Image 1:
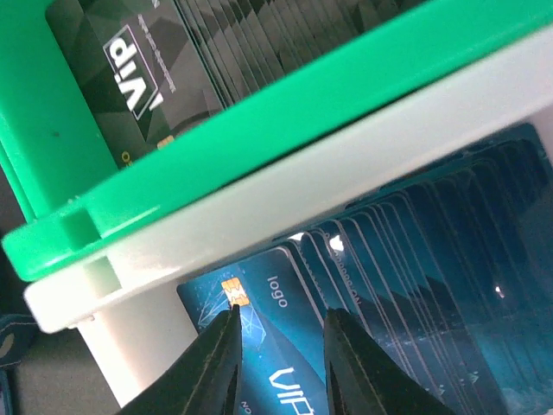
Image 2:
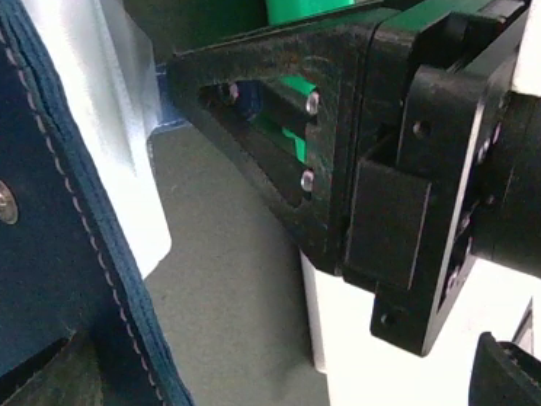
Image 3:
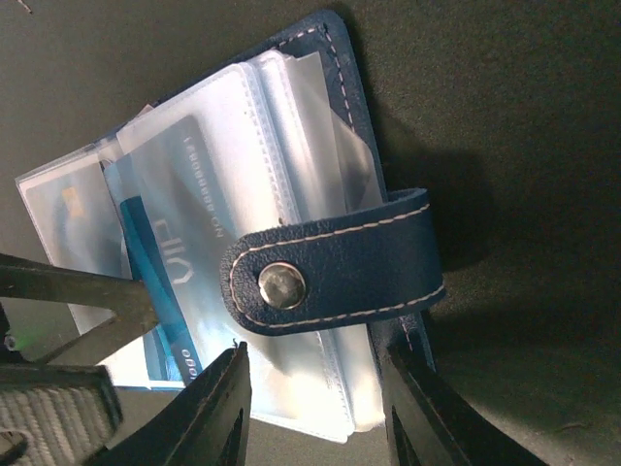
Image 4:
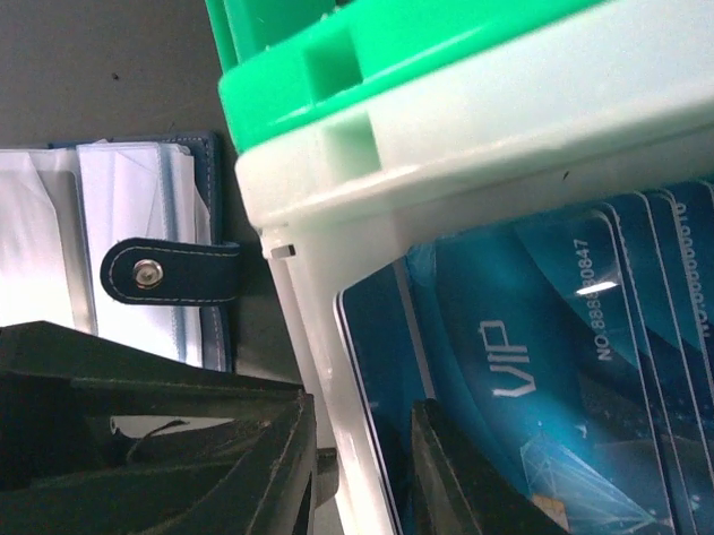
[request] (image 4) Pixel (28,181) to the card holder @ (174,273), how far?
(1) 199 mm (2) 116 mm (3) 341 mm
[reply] (2)
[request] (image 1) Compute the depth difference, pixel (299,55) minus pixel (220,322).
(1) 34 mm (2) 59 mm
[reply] (1)
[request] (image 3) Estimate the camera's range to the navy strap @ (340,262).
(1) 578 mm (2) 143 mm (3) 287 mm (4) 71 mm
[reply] (4)
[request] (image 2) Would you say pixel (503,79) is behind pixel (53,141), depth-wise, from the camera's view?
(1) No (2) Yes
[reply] (2)
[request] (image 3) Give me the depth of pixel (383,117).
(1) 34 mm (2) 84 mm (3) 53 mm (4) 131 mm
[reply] (2)
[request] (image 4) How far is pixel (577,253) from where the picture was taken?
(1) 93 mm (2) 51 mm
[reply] (1)
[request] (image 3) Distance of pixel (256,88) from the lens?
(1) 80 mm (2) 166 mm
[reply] (1)
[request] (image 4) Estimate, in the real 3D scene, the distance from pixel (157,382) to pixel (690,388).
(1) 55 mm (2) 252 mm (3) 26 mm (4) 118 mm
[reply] (4)
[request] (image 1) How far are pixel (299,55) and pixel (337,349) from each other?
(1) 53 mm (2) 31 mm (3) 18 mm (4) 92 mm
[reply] (4)
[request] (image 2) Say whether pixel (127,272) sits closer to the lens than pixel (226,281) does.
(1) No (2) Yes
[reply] (2)
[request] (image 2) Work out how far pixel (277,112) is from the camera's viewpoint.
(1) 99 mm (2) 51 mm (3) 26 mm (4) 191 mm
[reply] (4)
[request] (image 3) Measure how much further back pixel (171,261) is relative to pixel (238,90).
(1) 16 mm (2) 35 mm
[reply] (2)
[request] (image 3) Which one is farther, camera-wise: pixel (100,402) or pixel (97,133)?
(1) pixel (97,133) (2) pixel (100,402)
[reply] (1)
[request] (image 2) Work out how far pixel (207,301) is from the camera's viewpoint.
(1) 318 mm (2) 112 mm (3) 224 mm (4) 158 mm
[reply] (3)
